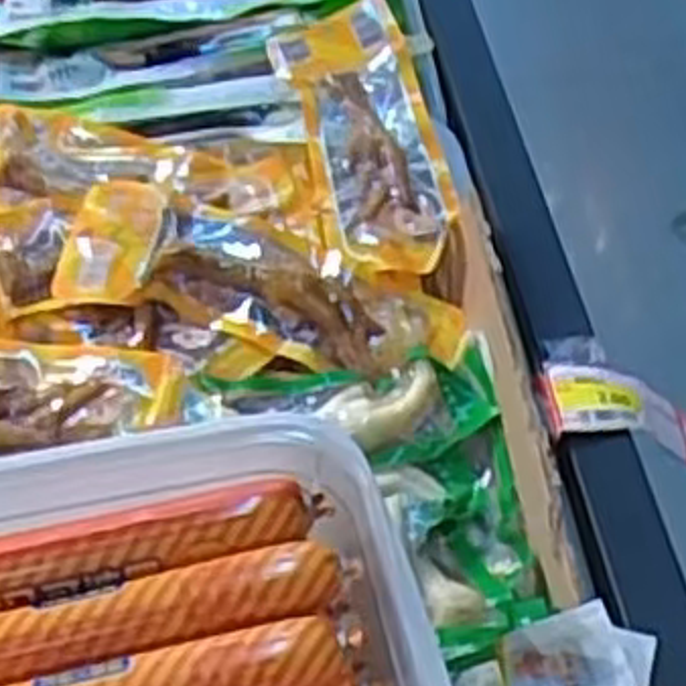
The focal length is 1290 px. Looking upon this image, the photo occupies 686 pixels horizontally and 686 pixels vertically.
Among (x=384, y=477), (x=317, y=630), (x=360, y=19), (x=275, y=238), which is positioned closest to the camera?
(x=317, y=630)

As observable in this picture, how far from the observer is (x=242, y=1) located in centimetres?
84.9

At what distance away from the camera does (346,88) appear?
73.4cm

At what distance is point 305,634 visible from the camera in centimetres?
41.0

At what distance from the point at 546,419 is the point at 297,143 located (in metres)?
0.234

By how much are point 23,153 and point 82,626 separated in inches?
13.89

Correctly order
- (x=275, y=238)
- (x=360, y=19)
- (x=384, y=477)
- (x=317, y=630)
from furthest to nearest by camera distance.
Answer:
(x=360, y=19) → (x=275, y=238) → (x=384, y=477) → (x=317, y=630)

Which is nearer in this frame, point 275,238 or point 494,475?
point 494,475

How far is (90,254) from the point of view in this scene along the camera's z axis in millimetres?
634

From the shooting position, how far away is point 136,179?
0.676 metres

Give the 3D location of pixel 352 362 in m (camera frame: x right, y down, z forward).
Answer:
(0.005, 0.009, 0.622)

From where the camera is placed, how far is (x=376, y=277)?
0.647 metres

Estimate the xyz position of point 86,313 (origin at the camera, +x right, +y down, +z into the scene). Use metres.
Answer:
(-0.123, -0.014, 0.625)

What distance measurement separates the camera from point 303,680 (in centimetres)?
40.5

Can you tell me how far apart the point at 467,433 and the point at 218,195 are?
18.3 centimetres

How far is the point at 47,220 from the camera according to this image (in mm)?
657

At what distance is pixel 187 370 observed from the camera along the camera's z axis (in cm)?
60.5

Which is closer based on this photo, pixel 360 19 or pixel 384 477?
pixel 384 477

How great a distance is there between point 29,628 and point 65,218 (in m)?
0.294

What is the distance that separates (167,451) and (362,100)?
0.333 m

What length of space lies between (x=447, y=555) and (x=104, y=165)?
28.4cm

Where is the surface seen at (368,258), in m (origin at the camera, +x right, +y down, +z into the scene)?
(0.013, -0.043, 0.652)

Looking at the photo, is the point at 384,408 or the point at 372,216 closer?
the point at 384,408
